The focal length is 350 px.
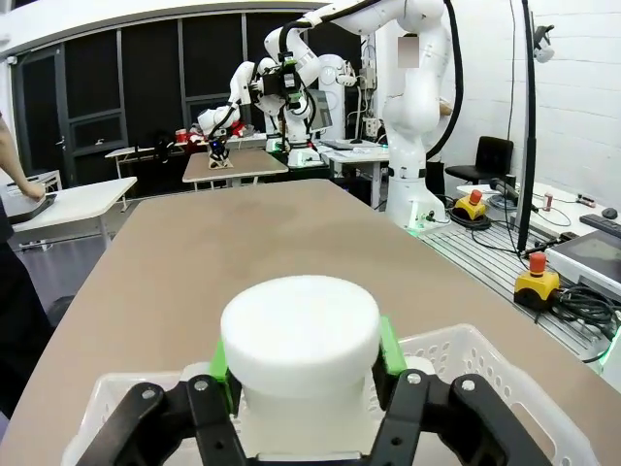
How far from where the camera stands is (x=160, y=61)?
12.969 feet

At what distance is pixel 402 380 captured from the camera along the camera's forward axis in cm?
10.0

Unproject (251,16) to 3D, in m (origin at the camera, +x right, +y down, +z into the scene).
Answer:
(-0.789, -3.036, 4.089)

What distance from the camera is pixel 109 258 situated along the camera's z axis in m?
0.584

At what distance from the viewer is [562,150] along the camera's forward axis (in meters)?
2.242

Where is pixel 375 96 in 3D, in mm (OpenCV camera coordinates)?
(989, -2151, 4942)

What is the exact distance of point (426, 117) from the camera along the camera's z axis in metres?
0.869

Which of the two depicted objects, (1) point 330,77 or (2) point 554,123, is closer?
(2) point 554,123

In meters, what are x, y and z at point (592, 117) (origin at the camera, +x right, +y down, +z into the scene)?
(2.105, -0.902, 1.882)

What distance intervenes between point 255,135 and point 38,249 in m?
3.059

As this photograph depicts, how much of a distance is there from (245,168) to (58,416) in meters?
1.902

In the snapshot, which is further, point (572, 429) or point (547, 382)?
point (547, 382)

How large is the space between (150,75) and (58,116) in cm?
147.6

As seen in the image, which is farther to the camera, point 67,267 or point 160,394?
point 67,267

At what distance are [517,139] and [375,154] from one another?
1.575 meters

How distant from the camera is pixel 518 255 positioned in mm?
771

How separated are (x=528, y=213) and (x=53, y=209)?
145.6 centimetres

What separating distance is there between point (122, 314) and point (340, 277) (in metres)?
0.307

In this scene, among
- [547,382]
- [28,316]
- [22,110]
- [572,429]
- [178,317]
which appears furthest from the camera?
[22,110]

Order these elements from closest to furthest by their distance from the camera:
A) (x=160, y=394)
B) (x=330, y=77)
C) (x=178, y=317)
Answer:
(x=160, y=394)
(x=178, y=317)
(x=330, y=77)

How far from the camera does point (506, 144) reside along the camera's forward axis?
2.758 meters

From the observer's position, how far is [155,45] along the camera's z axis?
12.578ft

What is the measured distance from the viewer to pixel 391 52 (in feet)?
14.049
